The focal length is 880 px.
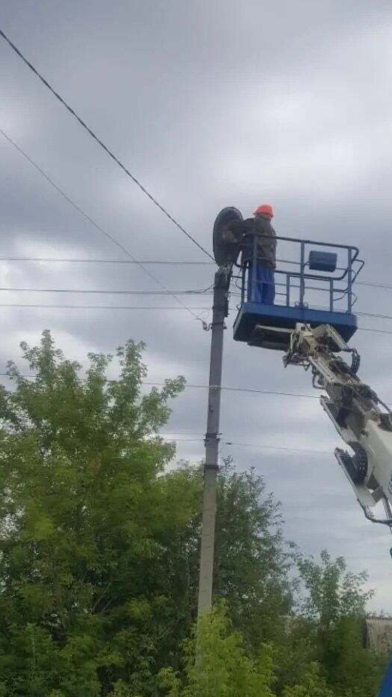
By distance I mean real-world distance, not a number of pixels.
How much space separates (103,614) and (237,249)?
7394 mm

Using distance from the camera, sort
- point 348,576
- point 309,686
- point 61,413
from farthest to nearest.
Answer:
point 348,576, point 61,413, point 309,686

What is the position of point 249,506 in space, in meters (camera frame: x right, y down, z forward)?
(1.19, 3.54, 19.64)

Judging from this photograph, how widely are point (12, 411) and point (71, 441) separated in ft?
5.14

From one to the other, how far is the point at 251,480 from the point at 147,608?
15.8 feet

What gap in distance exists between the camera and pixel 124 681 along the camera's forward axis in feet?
51.4

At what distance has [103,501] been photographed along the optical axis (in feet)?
54.3

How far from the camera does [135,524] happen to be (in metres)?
16.4

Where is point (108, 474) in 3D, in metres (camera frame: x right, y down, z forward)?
(-1.70, 2.45, 17.06)

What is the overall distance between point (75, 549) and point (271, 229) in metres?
6.82

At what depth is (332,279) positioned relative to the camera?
13.2 m

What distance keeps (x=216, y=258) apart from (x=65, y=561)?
246 inches

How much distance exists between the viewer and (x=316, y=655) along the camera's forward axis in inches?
780

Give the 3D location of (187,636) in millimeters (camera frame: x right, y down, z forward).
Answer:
(-175, 5484, 16538)

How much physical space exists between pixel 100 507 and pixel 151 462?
1319 mm

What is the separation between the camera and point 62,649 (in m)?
15.6

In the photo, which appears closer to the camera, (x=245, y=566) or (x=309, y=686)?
(x=309, y=686)

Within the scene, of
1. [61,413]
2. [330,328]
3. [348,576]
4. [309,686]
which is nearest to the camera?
[330,328]

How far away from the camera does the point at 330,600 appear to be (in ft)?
68.2

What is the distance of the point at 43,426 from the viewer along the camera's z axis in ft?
57.1

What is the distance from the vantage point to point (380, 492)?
7.75 m

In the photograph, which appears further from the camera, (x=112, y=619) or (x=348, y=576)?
(x=348, y=576)

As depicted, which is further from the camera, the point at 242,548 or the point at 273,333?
the point at 242,548
